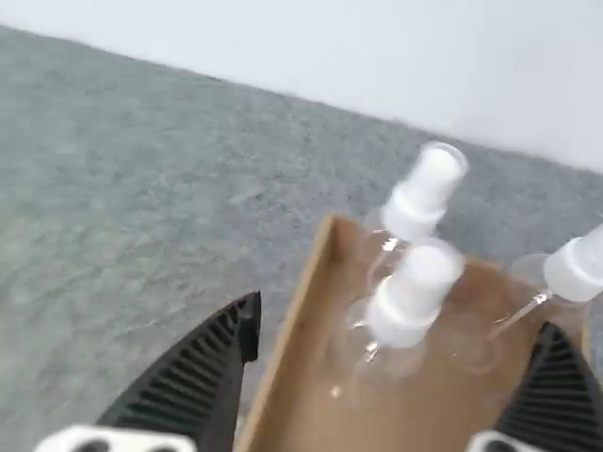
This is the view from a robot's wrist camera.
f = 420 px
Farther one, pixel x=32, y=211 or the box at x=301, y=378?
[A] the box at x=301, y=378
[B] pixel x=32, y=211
[B]
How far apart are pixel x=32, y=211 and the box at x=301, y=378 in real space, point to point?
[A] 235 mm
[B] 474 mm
[A]
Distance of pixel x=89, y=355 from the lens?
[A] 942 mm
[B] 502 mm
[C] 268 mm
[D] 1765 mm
[C]
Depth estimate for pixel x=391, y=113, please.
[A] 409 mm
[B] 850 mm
[A]
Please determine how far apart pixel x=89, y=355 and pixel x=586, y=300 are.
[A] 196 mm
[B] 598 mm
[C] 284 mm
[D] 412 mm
[C]
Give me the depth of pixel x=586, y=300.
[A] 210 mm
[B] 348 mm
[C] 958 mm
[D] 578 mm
[A]
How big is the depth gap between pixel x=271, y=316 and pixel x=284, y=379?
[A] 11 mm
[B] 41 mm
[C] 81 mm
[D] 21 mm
[B]
